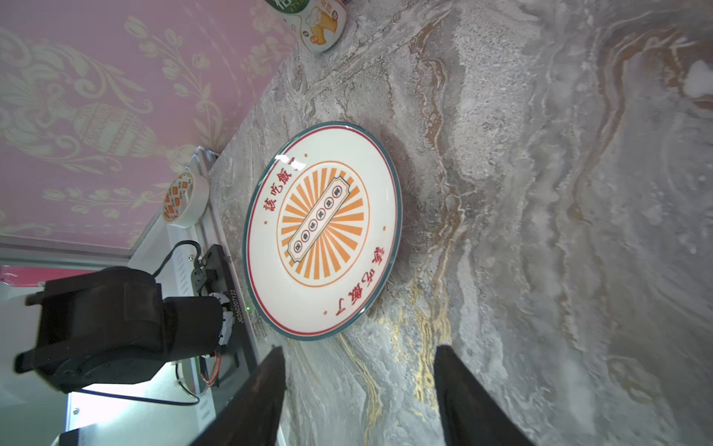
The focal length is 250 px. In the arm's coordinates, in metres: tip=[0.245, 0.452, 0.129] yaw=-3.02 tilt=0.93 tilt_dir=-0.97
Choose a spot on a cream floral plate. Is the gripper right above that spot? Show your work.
Cream floral plate: at (323, 223)
Going straight down, the gripper lands at: (436, 333)
Offset right in the image ≈ -0.104 m
Offset up in the image ≈ 0.094 m
Image right, in the arm's axes = (cos(yaw), sin(yaw)) = (cos(-3.02), sin(-3.02)) = (-0.993, -0.121)
Image up, in the arm's axes = (-sin(yaw), cos(yaw)) = (0.121, -0.993)
Move = offset right × image right + offset up × image up = -0.104 × (-0.993, -0.121) + 0.094 × (0.121, -0.993) = (0.115, -0.081) m
New position = tip + move = (0.245, 0.452) + (0.115, -0.081) = (0.360, 0.371) m
Length of the move = √(0.115² + (-0.081)²) = 0.141 m
Lined up (within 0.02 m)? 0.141 ≥ 0.02, so no
